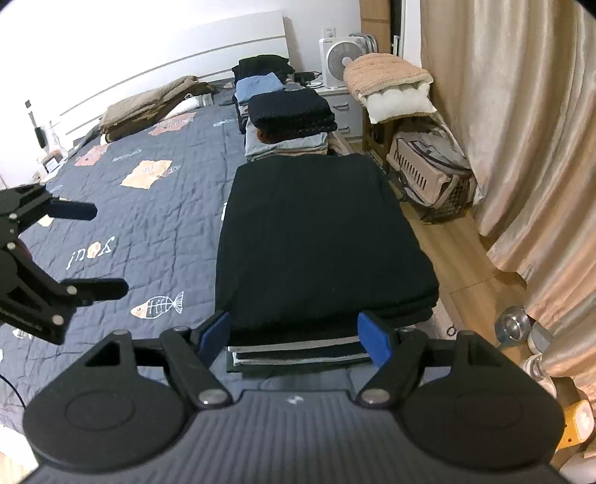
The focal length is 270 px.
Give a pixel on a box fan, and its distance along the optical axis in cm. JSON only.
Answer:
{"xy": [341, 61], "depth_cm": 132.4}

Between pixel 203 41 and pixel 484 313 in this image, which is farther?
pixel 203 41

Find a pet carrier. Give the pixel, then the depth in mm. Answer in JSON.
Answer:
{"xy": [428, 175], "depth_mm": 1033}

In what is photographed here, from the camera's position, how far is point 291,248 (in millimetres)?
340

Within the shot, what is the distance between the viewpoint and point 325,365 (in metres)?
0.370

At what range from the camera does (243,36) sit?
130.0cm

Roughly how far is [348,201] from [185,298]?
0.336 m

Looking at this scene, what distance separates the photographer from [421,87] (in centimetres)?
106.6

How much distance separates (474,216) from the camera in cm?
102.6

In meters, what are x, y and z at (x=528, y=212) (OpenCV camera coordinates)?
(0.703, -0.112, 0.607)

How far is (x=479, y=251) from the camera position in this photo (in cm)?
100.4

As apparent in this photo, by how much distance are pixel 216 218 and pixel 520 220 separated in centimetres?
88.1

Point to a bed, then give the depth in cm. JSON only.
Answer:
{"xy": [157, 194], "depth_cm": 76.0}

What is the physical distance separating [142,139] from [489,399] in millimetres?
1475

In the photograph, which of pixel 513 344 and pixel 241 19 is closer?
pixel 513 344

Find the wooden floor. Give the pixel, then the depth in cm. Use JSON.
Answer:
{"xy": [458, 261], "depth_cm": 98.8}

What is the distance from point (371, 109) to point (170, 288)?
1.123m

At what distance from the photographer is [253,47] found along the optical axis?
53.62 inches

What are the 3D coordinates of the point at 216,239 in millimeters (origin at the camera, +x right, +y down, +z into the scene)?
(-169, -21, 580)

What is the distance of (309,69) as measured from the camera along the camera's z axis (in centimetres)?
157.9

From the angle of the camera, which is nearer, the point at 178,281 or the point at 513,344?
the point at 178,281
